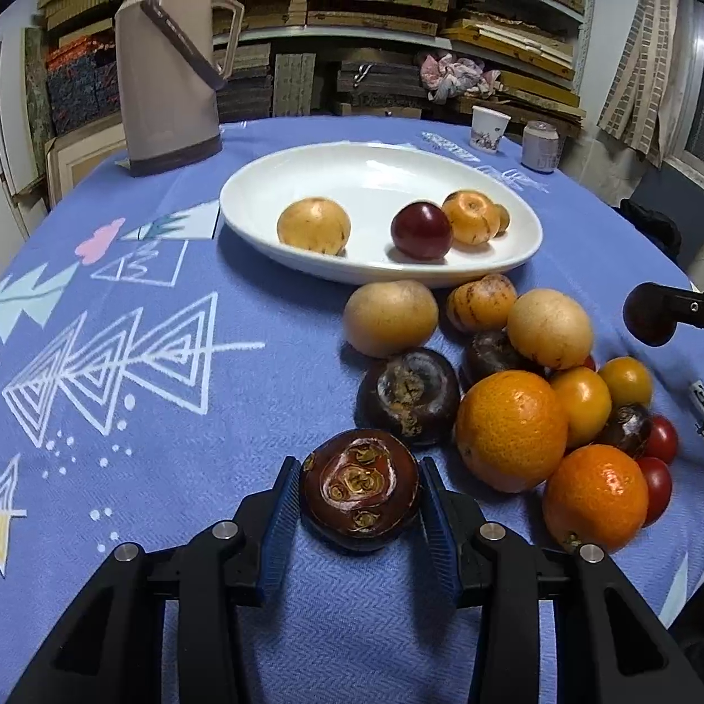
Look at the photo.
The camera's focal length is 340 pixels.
### Moving the dark chestnut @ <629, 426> away from the photo's centre by pushing: which side is the pusher on, right or left? Format: JSON
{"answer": "left"}

### In image terms, which way, right or left, should the gripper shift to go from the dark chestnut over to the dark fruit @ <360, 488>? Format: JSON
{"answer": "left"}

